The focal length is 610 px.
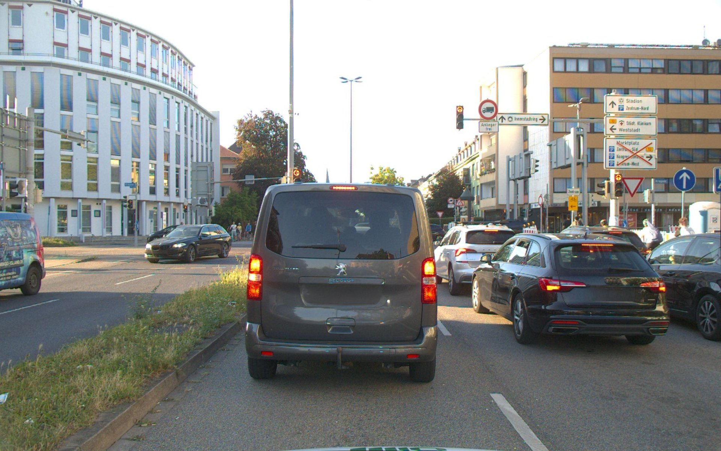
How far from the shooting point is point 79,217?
58.0 metres

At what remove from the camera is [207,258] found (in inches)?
1078

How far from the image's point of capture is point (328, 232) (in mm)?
5633

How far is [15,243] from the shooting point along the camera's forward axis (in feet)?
42.7

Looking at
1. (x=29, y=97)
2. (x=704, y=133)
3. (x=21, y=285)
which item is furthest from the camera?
(x=704, y=133)

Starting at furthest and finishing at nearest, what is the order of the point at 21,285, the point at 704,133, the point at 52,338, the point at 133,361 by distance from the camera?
1. the point at 704,133
2. the point at 21,285
3. the point at 52,338
4. the point at 133,361

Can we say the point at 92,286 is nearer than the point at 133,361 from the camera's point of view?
No

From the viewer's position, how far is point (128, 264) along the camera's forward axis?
2426 centimetres

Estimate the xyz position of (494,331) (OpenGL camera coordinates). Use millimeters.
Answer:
(1896, -1552, -8994)

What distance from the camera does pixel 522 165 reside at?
4972 centimetres

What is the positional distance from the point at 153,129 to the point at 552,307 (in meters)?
63.9

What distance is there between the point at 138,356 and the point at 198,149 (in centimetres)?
7513

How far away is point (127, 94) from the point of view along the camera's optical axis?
6212cm

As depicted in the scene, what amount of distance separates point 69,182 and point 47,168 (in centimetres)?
223

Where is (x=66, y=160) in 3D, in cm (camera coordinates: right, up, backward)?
(-2845, 556, -5754)

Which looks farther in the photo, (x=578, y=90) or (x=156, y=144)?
(x=156, y=144)

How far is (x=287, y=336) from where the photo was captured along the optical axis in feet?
18.1

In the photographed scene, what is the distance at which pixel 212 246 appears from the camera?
1031 inches

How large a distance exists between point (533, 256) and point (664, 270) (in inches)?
64.4

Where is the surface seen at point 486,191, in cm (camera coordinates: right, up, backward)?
(1459, 354, -7379)

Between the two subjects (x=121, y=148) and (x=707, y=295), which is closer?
(x=707, y=295)

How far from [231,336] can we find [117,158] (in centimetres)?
5810

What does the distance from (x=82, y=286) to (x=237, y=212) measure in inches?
2497
